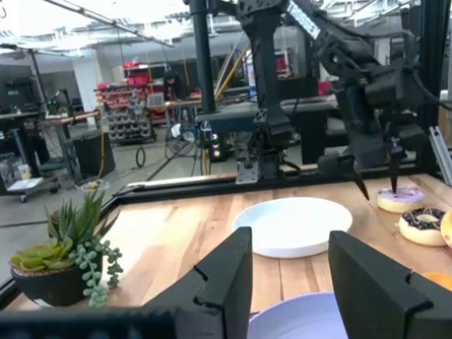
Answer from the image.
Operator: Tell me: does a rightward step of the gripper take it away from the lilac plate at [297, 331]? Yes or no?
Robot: no
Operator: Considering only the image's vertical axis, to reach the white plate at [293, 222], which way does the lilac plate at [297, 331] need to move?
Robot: up
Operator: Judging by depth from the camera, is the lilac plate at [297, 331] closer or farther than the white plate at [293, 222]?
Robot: closer
